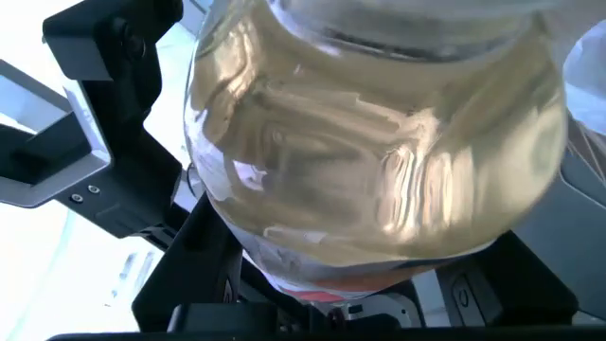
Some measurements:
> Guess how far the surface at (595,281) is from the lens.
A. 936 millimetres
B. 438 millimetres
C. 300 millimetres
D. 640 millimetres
A.
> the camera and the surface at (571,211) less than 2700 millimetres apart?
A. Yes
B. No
A.
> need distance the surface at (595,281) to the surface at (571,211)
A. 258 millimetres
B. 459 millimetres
A.
